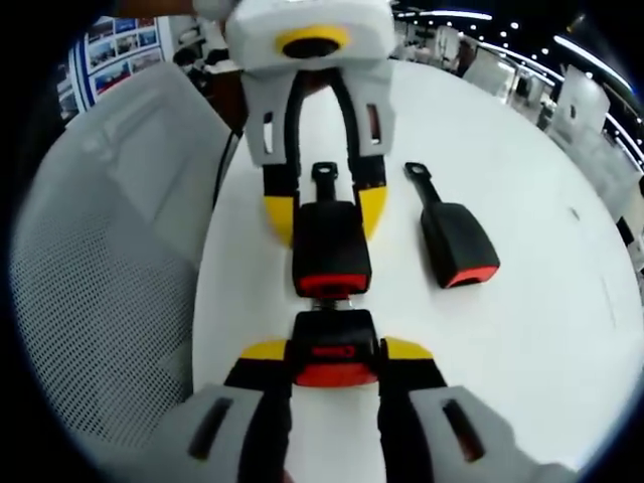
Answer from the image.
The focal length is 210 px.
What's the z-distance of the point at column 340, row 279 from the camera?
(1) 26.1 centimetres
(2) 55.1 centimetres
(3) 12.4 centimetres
3
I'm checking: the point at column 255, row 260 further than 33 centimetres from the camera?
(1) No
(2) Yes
1
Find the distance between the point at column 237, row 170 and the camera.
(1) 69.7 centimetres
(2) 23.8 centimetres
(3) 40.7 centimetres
2
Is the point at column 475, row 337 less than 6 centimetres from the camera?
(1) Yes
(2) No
2
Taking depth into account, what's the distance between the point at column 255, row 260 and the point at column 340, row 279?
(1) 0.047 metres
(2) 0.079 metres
2
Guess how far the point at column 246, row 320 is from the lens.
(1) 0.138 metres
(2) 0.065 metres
1
